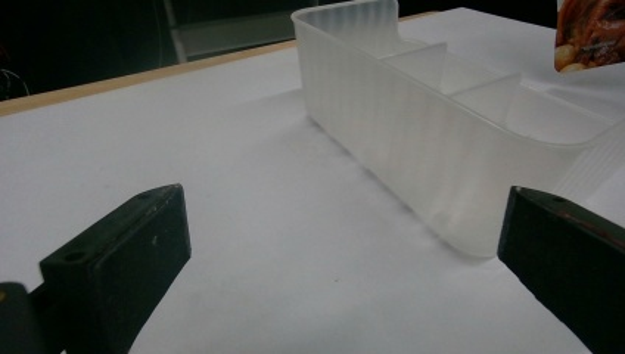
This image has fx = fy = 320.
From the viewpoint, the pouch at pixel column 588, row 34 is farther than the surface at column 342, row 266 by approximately 136 millimeters.
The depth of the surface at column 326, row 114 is 282 millimeters.
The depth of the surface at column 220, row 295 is 180 millimeters.
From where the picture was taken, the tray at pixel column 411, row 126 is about 190 millimeters away.
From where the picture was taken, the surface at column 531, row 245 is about 81 millimeters away.
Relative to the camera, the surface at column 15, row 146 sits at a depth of 288 millimeters.
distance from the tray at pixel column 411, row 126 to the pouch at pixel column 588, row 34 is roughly 292 millimeters
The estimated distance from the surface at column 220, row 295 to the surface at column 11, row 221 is 166 millimeters.
